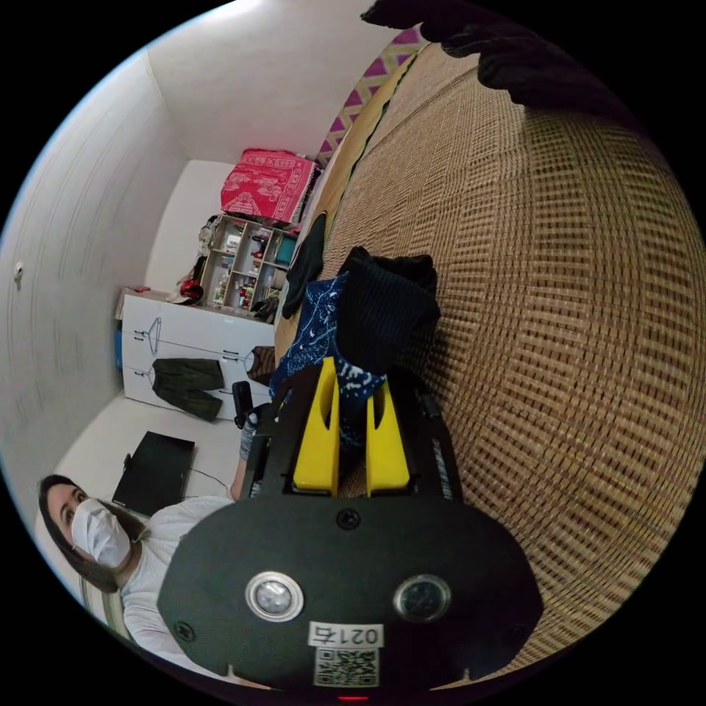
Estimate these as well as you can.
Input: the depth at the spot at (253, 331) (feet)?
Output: 7.6
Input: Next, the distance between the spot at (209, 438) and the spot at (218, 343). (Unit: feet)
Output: 3.8
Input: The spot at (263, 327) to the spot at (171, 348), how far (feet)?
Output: 3.9
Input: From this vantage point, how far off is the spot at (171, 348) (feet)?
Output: 6.3
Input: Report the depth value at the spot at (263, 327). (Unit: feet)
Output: 7.8
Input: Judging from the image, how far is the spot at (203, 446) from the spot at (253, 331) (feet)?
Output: 4.9
